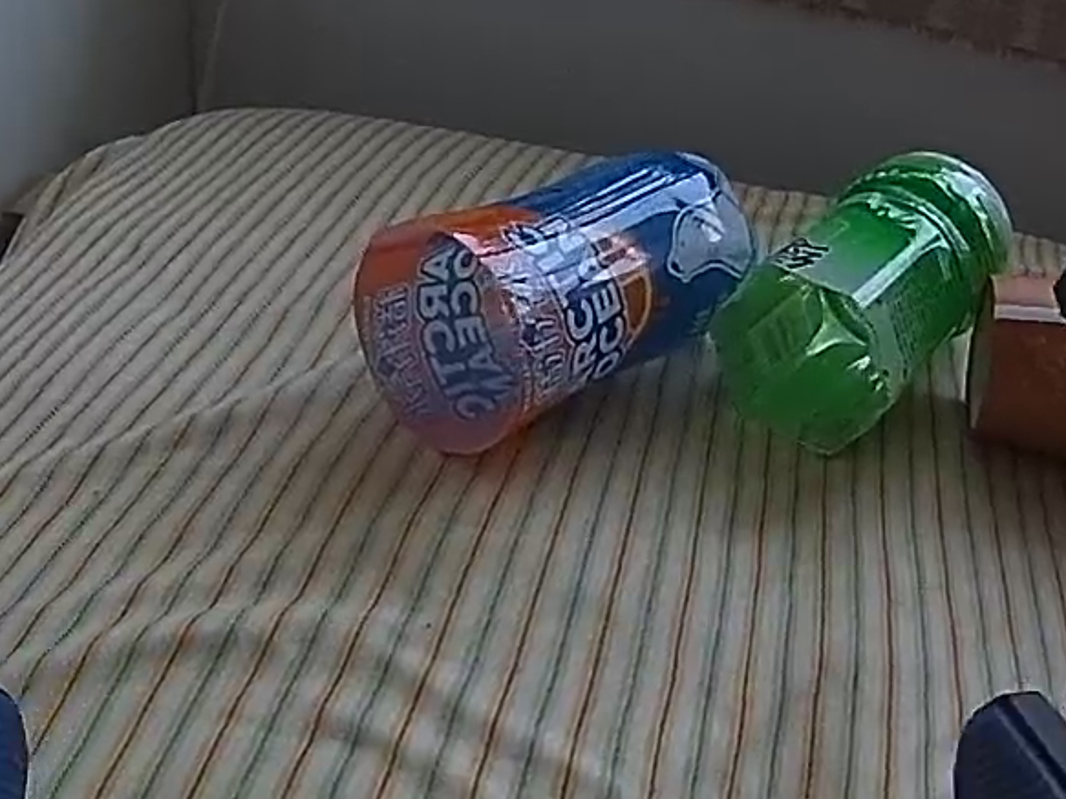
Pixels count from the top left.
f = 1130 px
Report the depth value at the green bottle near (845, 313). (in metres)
Relative to the camera, the green bottle near (845, 313) sits at a depth of 0.307 metres.
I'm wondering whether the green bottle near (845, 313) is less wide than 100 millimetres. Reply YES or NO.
YES.
